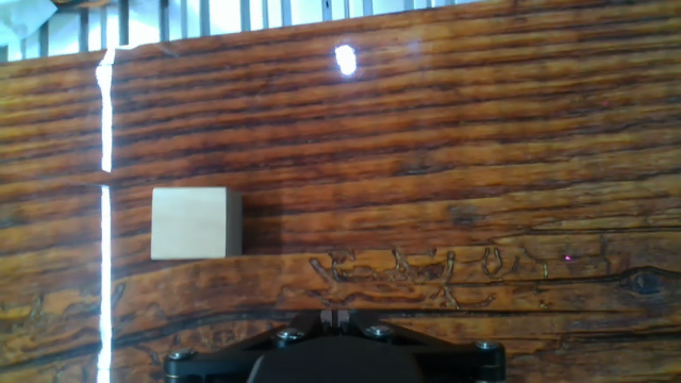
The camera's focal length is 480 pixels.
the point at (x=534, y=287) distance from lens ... 17 inches.
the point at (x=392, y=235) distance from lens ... 18 inches.
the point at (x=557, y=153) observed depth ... 18 inches.
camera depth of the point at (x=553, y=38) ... 18 inches.
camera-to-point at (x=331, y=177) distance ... 18 inches.
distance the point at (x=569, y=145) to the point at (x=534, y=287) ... 5 inches.
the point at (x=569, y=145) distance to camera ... 18 inches.
